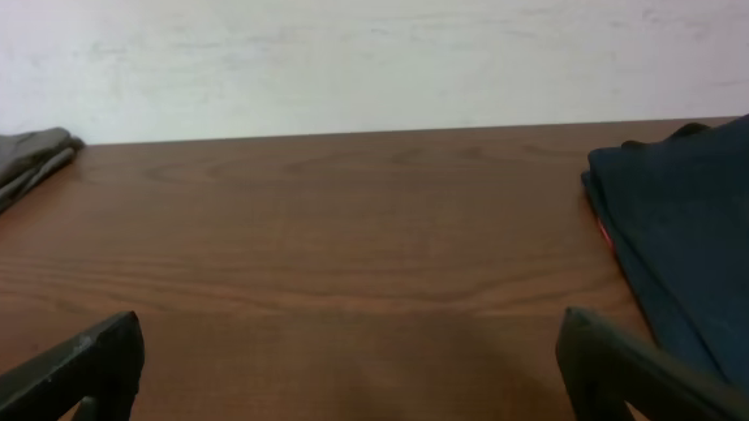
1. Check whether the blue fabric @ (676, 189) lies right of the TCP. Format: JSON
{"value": true}
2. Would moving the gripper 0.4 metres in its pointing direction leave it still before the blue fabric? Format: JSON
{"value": false}
